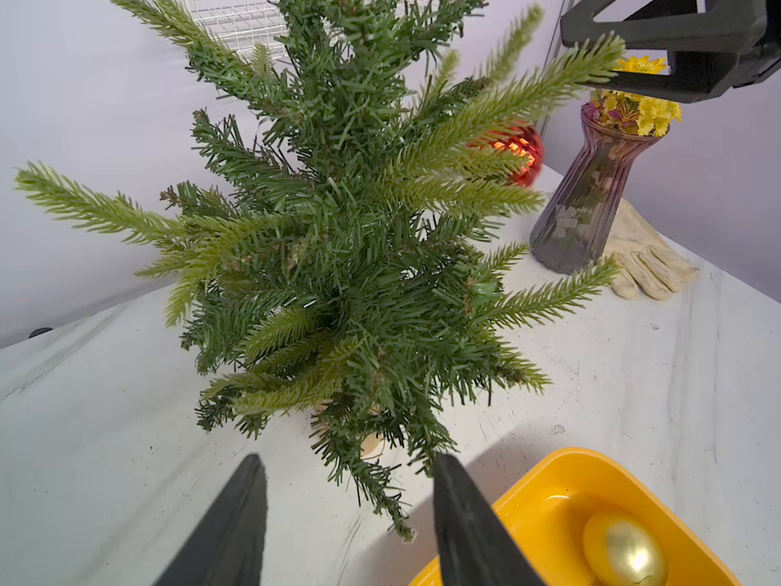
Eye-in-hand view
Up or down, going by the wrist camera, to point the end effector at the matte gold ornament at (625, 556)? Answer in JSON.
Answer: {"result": "down"}
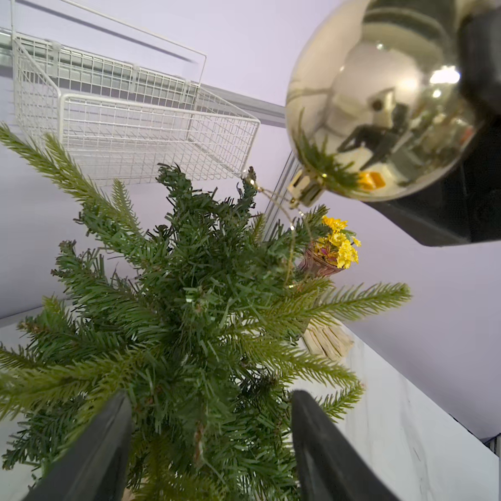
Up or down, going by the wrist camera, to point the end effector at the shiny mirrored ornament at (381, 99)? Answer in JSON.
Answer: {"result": "up"}
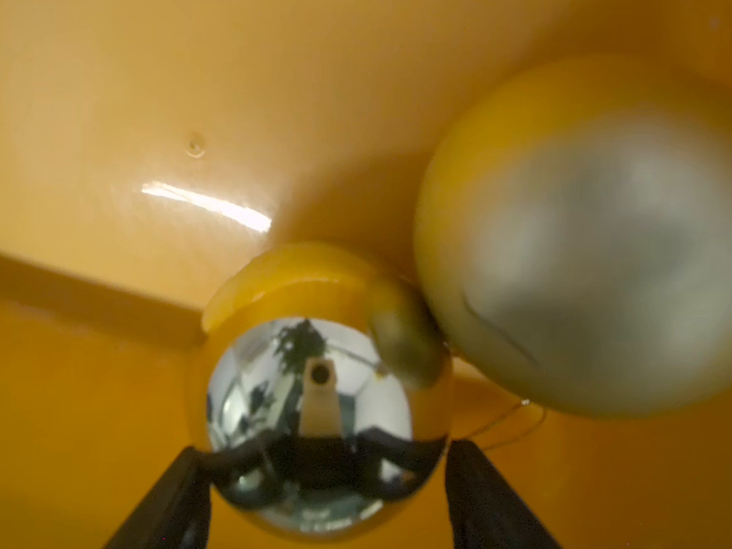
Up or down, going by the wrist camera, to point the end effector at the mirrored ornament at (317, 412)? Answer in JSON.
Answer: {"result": "up"}
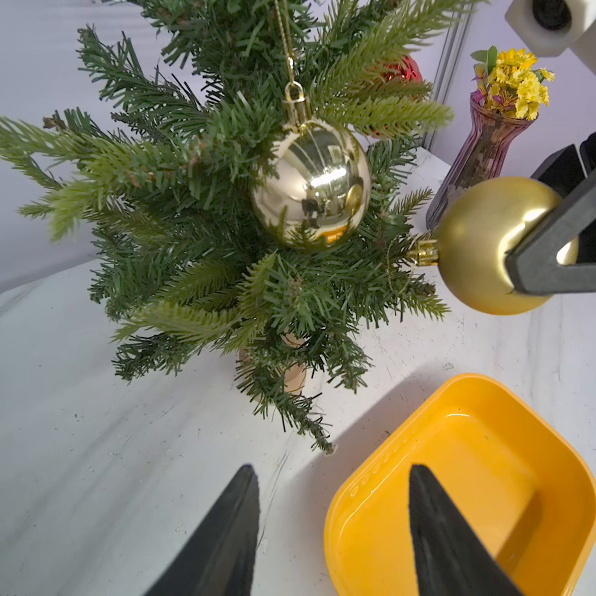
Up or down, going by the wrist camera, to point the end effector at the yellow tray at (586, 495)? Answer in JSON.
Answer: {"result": "down"}
